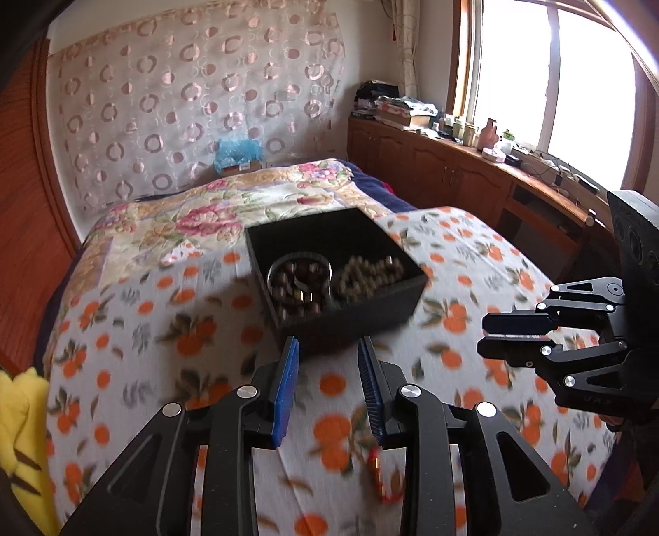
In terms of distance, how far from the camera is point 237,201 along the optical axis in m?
1.035

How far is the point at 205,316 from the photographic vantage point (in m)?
0.224

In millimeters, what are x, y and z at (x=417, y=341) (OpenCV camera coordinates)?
(80, 55, 216)

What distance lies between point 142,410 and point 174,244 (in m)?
0.785

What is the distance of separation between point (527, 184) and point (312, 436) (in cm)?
133.0

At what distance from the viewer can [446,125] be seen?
4.742 ft

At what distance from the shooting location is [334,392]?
0.591ft

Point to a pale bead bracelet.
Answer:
(371, 274)

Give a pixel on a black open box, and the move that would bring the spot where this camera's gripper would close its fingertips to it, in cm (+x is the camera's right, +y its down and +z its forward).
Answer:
(371, 313), offset (3.2, -0.9, 5.9)

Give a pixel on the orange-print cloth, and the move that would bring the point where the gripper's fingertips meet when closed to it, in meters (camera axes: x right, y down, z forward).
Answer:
(165, 330), offset (-0.159, 0.014, 0.076)

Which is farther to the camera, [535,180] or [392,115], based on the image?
[392,115]

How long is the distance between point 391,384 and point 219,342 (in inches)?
6.73

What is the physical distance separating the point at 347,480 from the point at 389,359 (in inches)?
4.17

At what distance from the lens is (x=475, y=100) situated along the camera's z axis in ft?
4.368

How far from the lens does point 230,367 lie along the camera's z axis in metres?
0.188

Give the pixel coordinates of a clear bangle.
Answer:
(299, 285)

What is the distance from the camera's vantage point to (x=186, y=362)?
18.6cm

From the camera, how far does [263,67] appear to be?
4.365 feet

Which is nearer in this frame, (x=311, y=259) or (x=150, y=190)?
(x=311, y=259)

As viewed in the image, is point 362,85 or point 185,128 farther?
point 362,85

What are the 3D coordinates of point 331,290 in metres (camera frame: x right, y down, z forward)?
(0.002, 0.010, 0.241)

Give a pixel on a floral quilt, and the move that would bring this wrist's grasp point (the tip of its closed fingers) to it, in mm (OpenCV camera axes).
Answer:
(214, 210), offset (-487, -331, 843)
